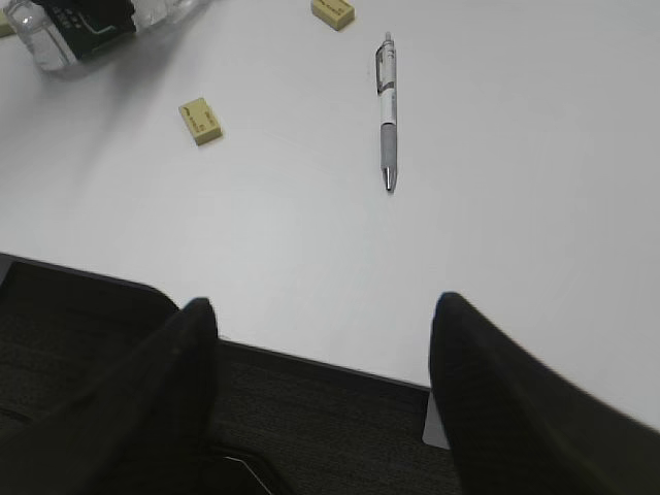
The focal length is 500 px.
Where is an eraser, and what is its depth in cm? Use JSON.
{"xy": [202, 124], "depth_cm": 38.4}
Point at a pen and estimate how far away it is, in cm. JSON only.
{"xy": [386, 56], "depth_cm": 41.0}
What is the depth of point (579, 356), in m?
0.32
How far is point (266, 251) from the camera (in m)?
0.35
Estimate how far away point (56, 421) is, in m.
0.07
